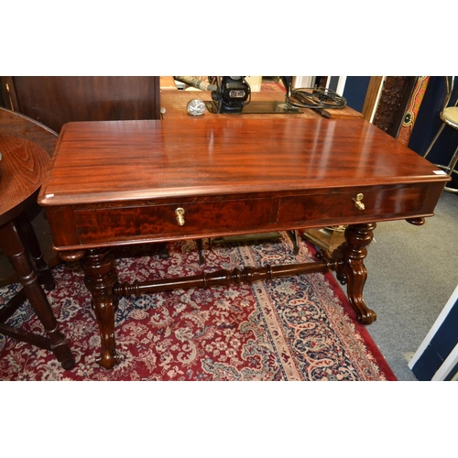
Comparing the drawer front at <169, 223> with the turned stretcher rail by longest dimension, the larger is the turned stretcher rail.
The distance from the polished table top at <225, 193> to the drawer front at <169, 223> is 19 centimetres.
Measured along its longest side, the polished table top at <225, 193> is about 127 centimetres.
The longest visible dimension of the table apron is 116 centimetres.
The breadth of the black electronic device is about 14 centimetres.
